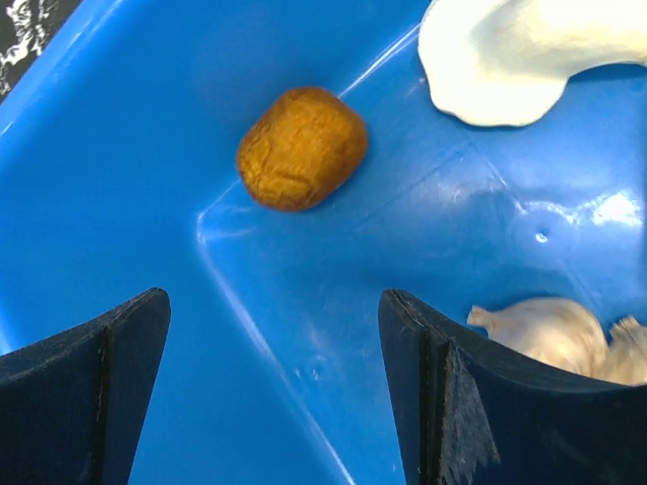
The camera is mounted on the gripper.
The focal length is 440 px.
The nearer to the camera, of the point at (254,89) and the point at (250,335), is the point at (254,89).
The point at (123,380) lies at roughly 10.6 centimeters from the camera.
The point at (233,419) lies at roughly 22.2 centimeters from the camera.
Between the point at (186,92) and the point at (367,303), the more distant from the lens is the point at (367,303).
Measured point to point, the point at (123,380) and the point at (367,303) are 15.2 centimeters apart.
